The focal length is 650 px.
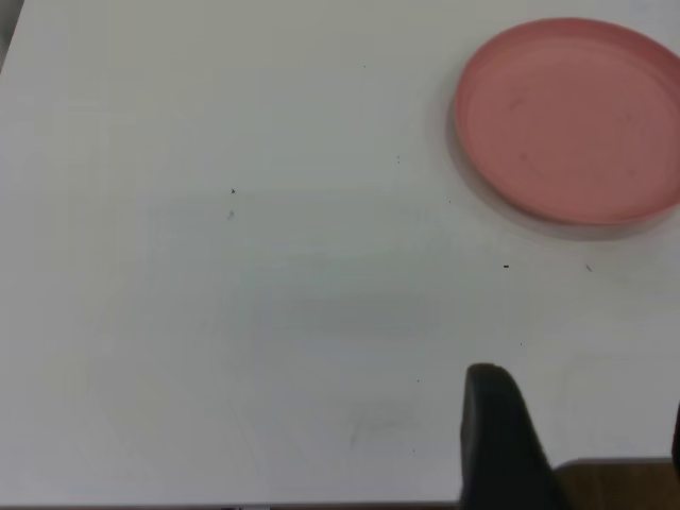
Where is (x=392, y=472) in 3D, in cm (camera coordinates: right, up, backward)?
(2.8, -12.8, -39.8)

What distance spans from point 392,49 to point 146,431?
1.177 feet

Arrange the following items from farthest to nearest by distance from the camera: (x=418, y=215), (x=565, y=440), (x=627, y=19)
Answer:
1. (x=627, y=19)
2. (x=418, y=215)
3. (x=565, y=440)

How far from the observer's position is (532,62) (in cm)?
54.2

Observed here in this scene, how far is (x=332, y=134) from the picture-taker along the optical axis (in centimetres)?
51.4

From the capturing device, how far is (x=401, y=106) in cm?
52.5

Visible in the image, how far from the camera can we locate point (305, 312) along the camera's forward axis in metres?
0.447

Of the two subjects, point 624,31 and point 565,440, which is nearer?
point 565,440

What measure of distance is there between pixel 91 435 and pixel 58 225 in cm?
16.1

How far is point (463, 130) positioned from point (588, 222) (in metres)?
0.115

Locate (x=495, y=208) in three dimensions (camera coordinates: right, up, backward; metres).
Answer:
(0.110, 0.040, -0.481)

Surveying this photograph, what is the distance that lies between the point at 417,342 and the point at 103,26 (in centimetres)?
38.9

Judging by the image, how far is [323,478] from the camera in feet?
1.303

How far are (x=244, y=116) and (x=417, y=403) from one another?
0.871 ft

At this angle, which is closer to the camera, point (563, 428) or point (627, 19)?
point (563, 428)

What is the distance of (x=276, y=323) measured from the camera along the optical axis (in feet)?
1.457

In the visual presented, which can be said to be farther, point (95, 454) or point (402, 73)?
point (402, 73)

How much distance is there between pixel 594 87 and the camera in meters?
0.529

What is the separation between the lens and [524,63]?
1.772 ft

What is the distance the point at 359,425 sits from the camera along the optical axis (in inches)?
16.20

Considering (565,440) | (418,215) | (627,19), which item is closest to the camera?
(565,440)

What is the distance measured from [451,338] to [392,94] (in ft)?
0.698

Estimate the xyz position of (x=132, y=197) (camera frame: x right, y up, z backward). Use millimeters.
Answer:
(-162, 49, -492)
